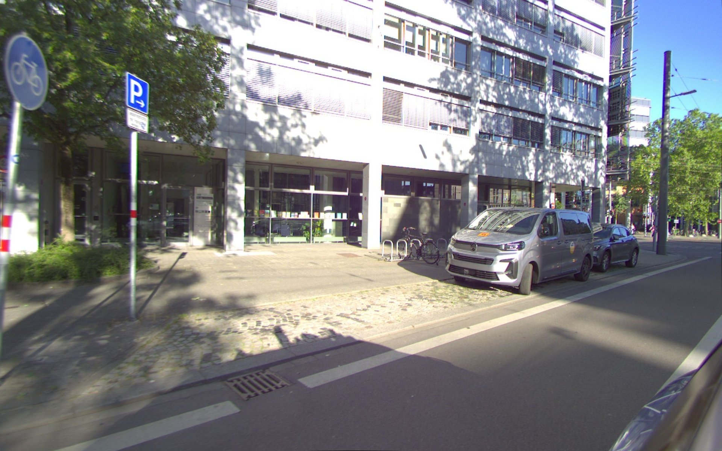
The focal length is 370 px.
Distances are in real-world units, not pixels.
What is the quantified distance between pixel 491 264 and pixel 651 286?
4642 millimetres

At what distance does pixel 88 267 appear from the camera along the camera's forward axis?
24.4ft

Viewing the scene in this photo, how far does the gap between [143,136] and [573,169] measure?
76.3ft

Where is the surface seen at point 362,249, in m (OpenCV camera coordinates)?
(0.26, 1.15, 15.54)

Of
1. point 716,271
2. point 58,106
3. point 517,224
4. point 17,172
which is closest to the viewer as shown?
point 58,106

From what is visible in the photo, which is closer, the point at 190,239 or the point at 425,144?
the point at 190,239

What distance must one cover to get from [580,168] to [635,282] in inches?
648

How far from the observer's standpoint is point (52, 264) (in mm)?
7355

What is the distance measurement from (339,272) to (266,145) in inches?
275

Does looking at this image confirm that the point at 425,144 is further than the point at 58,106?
Yes

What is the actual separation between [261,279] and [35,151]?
851 centimetres

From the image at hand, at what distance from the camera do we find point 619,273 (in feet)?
37.3

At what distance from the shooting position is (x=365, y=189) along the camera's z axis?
55.0ft

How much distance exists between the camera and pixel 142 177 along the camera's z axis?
17917 mm

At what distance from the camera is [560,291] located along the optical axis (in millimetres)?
8383

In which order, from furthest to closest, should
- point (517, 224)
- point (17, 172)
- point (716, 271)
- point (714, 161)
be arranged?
point (714, 161), point (716, 271), point (17, 172), point (517, 224)

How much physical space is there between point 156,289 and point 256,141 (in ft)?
27.3

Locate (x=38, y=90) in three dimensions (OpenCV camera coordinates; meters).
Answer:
(-2.90, -1.15, 3.41)

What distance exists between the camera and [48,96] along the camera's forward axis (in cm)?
351

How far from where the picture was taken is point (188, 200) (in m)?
15.3

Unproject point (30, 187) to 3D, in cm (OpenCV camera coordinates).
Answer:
(-962, -95, 1102)

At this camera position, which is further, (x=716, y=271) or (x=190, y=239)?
(x=190, y=239)

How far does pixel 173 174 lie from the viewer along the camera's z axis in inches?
845
